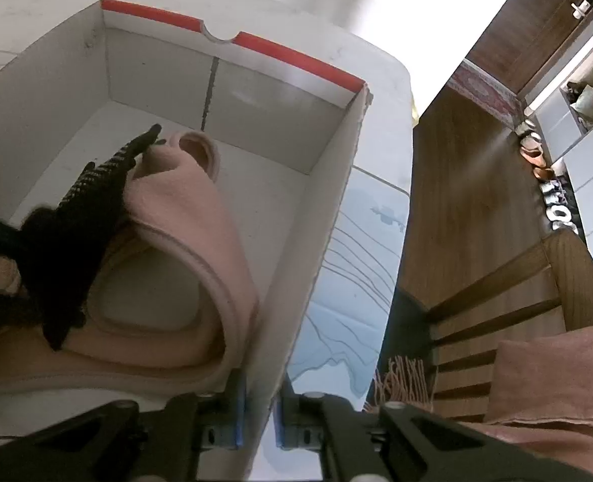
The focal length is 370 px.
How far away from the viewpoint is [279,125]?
10.78 inches

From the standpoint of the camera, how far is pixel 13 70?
17.2cm

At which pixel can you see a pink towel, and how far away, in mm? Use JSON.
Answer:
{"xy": [561, 389], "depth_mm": 345}

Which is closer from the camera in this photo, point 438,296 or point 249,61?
point 249,61

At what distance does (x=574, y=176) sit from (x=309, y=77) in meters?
2.362

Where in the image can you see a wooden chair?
(521, 288)

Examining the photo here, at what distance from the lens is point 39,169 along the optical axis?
0.242 metres

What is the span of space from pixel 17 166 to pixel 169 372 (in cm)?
18.9

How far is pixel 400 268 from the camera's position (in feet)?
4.079

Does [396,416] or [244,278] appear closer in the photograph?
[396,416]

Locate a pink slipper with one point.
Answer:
(189,228)

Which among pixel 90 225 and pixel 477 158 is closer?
pixel 90 225

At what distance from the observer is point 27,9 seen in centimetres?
35.0

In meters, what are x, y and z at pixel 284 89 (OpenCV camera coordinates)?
(-0.007, -0.105, 0.246)

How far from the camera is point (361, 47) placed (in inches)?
18.89

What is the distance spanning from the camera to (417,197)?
1467 mm

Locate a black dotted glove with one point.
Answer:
(93, 193)

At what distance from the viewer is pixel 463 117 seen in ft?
6.577

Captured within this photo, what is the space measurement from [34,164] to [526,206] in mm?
2168

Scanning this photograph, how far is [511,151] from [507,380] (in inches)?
81.74

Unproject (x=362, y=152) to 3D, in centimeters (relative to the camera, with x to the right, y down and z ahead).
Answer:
(6.6, -8.9, 36.4)
